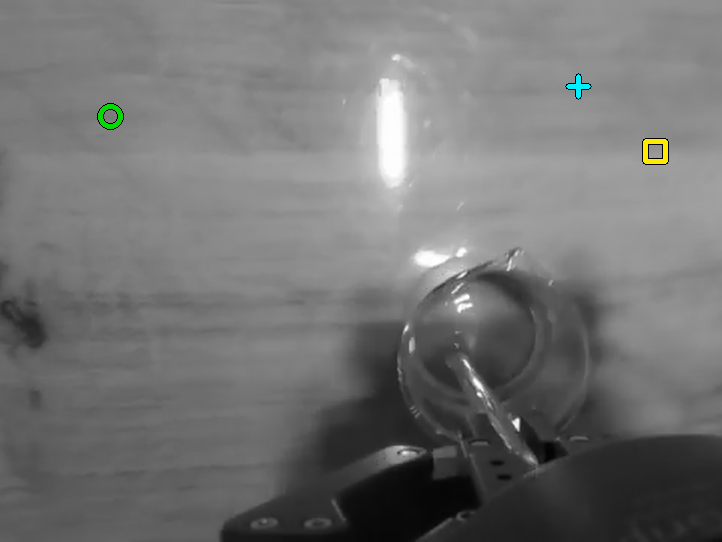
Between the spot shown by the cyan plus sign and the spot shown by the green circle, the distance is 0.274 meters.
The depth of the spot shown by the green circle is 0.408 meters.
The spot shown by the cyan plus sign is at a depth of 0.392 meters.
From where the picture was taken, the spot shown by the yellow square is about 0.393 meters away.
